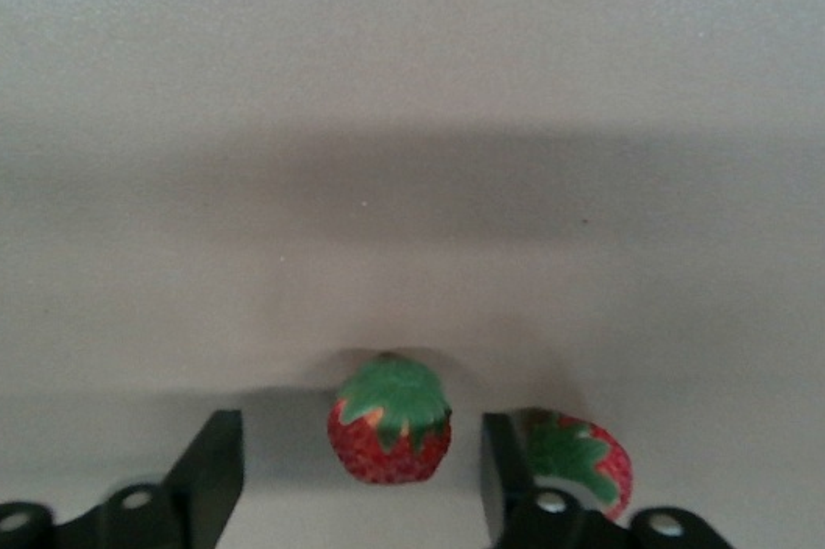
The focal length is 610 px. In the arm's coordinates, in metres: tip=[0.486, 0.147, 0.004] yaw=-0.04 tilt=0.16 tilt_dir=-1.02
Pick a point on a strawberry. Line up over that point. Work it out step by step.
Strawberry: at (390, 417)
Going straight down, the gripper lands at: (366, 440)
Offset right in the picture ≈ 0.006 m
Offset up in the picture ≈ 0.016 m
Picture right, in the arm's axes = (cos(yaw), sin(yaw)) = (cos(-0.04), sin(-0.04)) = (0.999, -0.040)
Picture up, in the arm's axes = (-sin(yaw), cos(yaw)) = (0.040, 0.999)
Move = offset right × picture right + offset up × picture up = 0.006 × (0.999, -0.040) + 0.016 × (0.040, 0.999) = (0.007, 0.016) m
Target = tip + move = (0.486, 0.147) + (0.007, 0.016) = (0.493, 0.163) m
Distance to move = √(0.007² + 0.016²) = 0.017 m
Already lined up (within 0.02 m)? 0.017 < 0.02, so yes
